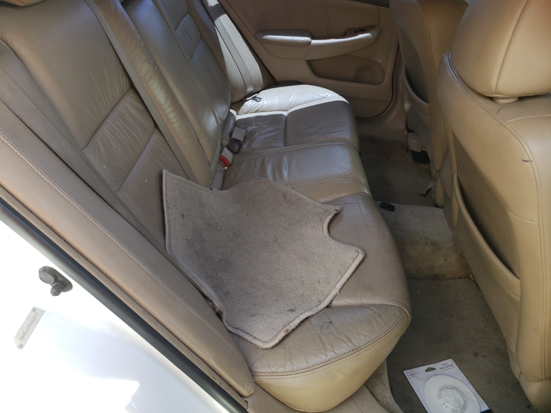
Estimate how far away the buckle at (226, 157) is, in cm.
125.0
